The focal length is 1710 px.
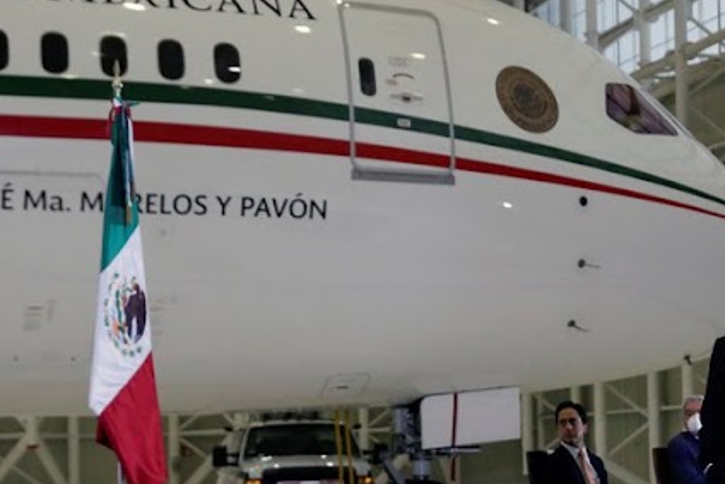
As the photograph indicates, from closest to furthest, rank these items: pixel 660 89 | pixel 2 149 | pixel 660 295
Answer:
pixel 2 149, pixel 660 295, pixel 660 89

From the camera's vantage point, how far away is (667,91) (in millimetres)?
26146

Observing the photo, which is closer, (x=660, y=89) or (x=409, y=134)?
(x=409, y=134)

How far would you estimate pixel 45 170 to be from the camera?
10.2 metres

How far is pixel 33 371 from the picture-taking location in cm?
1095

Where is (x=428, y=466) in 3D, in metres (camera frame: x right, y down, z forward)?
(0.51, 1.75, 13.33)

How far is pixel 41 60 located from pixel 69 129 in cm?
46

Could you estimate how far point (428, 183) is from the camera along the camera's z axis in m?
11.2

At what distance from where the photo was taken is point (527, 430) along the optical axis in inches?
1187

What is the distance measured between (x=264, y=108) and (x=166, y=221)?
0.98m

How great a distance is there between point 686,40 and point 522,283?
1302 cm

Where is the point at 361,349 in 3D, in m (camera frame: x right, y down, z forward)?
(-0.01, 0.73, 11.64)

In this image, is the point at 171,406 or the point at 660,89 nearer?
the point at 171,406

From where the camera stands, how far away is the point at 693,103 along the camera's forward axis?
25.6 m

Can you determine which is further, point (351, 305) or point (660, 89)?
point (660, 89)

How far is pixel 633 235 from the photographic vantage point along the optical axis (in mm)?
11859

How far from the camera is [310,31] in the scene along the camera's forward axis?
1125cm

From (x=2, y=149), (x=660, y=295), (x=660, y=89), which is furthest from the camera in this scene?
(x=660, y=89)

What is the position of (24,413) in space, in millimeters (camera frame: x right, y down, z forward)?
(-2404, 1218, 12251)

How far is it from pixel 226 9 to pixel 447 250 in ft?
7.01

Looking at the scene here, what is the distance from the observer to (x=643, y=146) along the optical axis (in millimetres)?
12204

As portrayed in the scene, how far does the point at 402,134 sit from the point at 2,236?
271 centimetres

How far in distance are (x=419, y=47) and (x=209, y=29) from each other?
155 cm
